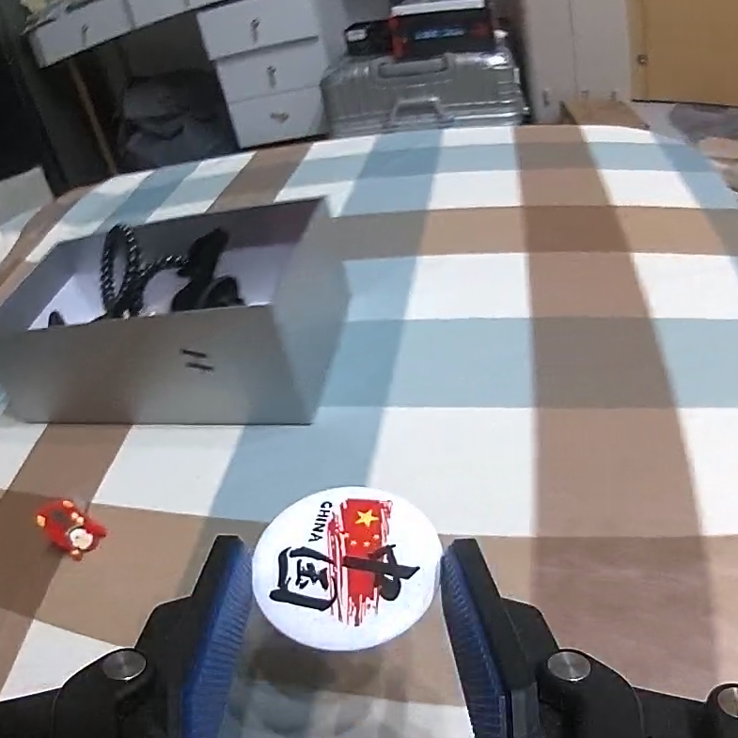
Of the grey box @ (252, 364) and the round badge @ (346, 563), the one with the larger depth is the grey box.
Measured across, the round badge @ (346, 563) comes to 4cm.
